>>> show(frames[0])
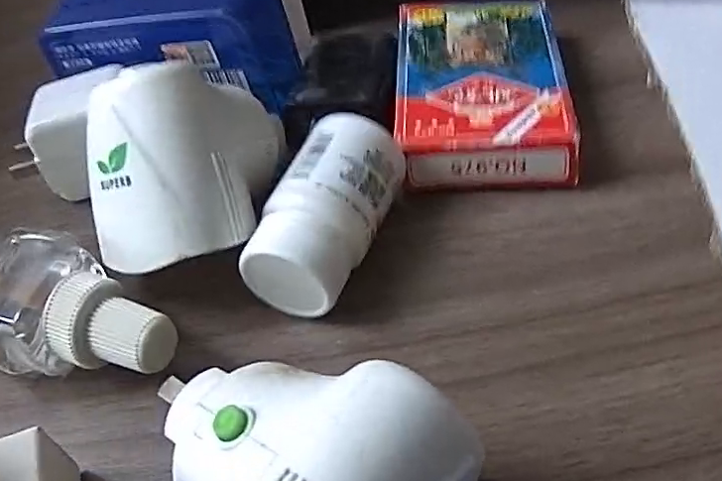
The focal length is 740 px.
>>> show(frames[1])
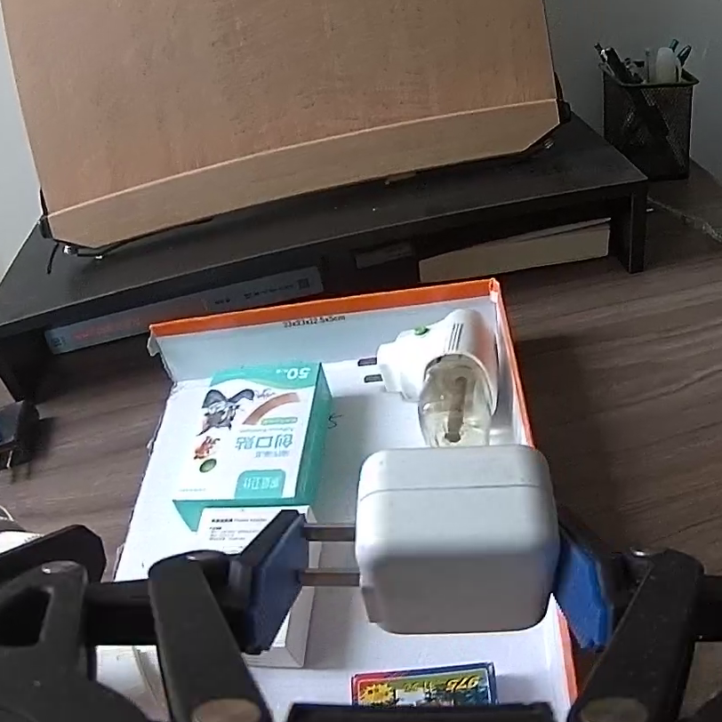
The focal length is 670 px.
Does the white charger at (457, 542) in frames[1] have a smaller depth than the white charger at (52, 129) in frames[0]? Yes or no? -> yes
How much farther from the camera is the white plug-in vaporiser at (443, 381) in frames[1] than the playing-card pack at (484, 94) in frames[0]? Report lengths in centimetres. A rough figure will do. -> 12 cm
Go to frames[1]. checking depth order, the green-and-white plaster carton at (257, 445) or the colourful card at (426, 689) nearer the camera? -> the colourful card
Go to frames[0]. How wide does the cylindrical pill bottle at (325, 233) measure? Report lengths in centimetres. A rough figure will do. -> 3 cm
